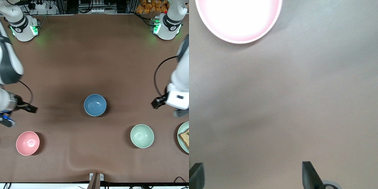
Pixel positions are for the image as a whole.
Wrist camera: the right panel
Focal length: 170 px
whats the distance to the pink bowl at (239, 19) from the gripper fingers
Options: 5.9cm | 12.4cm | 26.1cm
26.1cm

